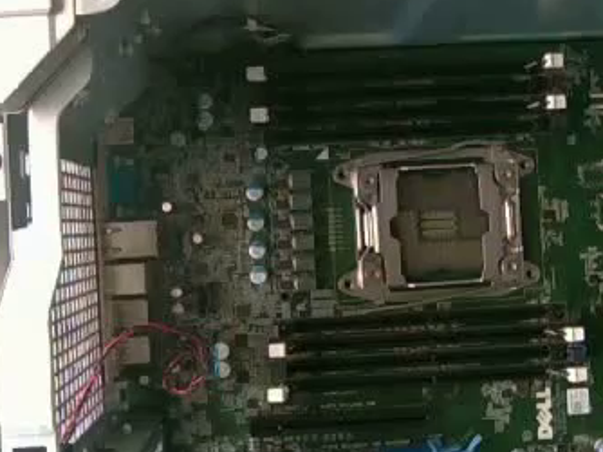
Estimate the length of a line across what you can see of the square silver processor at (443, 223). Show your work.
True size: about 8.2 cm
Edge pixels: (356, 229), (518, 218)
Size in the image = sqrt((518 - 356)^2 + (229 - 218)^2) = 162 px
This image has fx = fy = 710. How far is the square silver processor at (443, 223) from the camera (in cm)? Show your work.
Distance = focal length * true size / size in the image = 710 * 8.2 / 162 = 35.9 cm
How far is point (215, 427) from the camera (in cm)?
35.8
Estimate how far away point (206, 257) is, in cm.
35.9
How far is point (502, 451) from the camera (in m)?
0.361
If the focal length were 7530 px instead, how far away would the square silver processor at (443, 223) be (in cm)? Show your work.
Distance = focal length * true size / size in the image = 7530 * 8.2 / 162 = 381.1 cm
